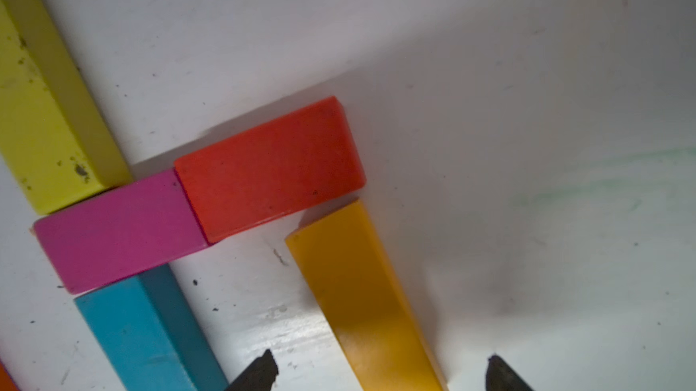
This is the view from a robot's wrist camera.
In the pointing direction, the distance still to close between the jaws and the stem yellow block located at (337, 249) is 0.016 m.
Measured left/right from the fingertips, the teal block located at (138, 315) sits 0.089 m left.
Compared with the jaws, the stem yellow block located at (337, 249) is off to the left.
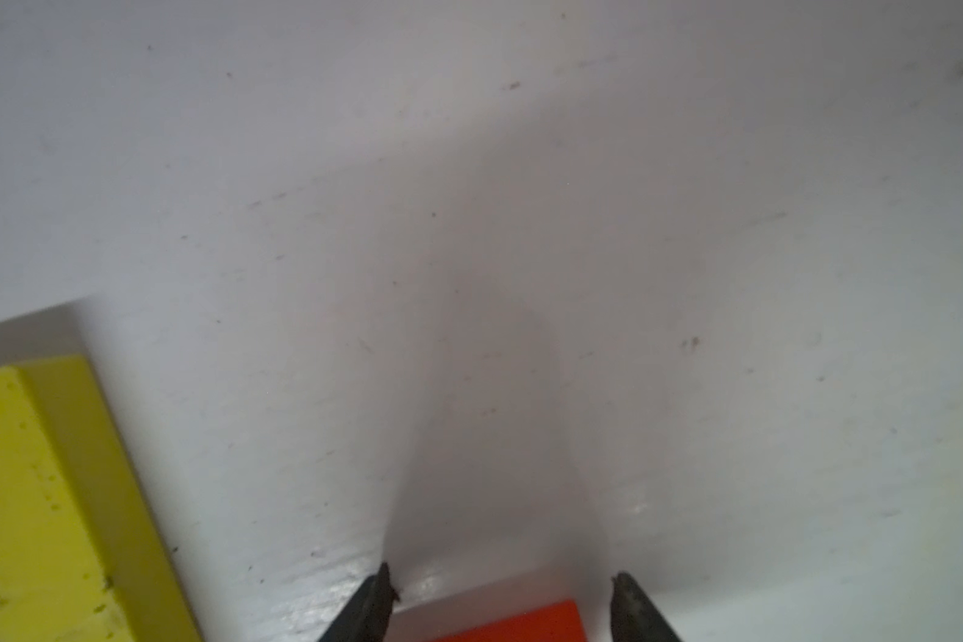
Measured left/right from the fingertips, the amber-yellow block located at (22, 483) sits 0.087 m left.
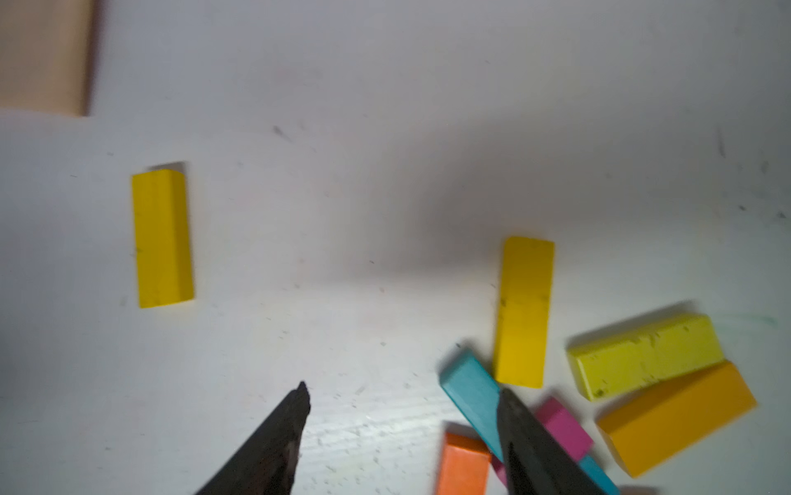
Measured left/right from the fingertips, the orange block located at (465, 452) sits 0.046 m right.
